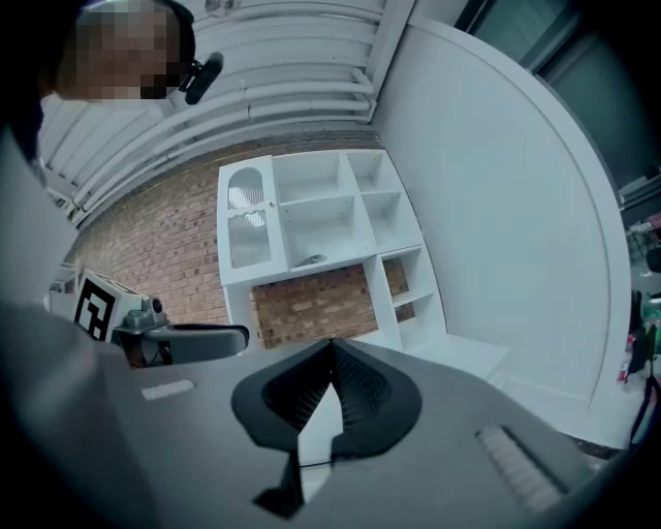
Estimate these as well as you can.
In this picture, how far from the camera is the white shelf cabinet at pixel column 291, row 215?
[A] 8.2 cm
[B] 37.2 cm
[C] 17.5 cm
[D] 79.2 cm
D
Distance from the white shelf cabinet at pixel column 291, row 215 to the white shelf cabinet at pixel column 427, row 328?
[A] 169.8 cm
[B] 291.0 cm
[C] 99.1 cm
C
